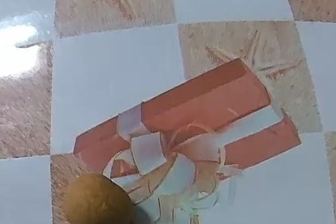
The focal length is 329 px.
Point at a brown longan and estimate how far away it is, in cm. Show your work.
Location: (97, 205)
Endpoints: (63, 196), (135, 214)
Size in the image = √((135 − 63)² + (214 − 196)²) = 74 px
True size ≈ 3.0 cm
Distance from the camera = focal length × true size / size in the image = 329 × 3.0 / 74 = 13.3 cm
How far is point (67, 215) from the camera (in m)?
0.129
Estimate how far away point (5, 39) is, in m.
0.169
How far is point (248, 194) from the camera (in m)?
0.139
